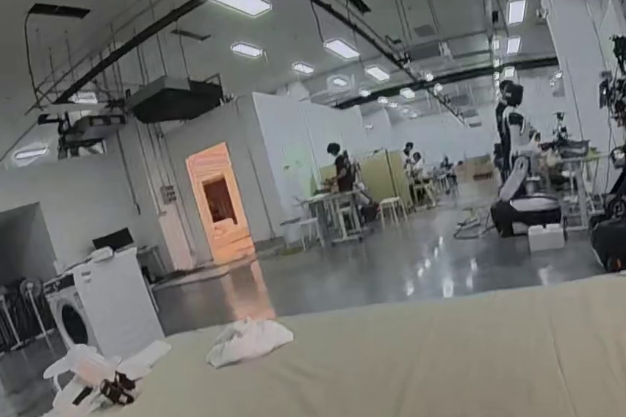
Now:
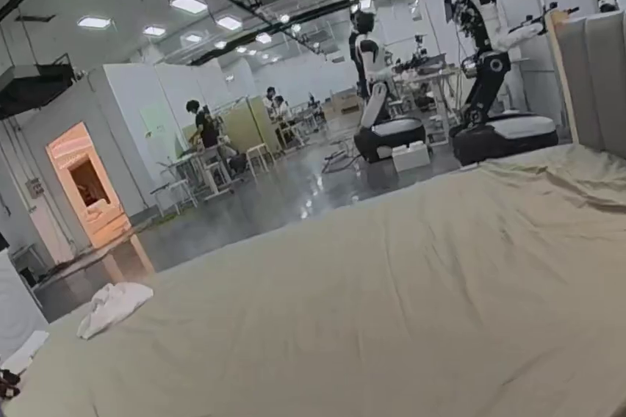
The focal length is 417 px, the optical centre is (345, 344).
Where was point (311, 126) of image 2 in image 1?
[443, 187]
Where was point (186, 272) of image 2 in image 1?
[329, 322]
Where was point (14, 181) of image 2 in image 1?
[149, 183]
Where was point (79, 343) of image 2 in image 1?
[207, 370]
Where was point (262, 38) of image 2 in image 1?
[406, 92]
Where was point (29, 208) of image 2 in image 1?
[159, 211]
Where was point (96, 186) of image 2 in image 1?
[226, 205]
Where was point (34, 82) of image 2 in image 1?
[183, 95]
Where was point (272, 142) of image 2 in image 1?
[405, 196]
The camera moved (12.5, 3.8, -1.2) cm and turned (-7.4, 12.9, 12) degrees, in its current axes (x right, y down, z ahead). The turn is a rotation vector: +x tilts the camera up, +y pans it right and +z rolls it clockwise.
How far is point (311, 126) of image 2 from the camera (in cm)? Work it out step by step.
Same point in image 1: (443, 187)
Lens distortion: too large to triangulate
Estimated depth ≈ 635.0 cm
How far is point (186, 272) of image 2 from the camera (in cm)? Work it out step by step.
Same point in image 1: (329, 322)
Lens distortion: too large to triangulate
Estimated depth ≈ 110.6 cm
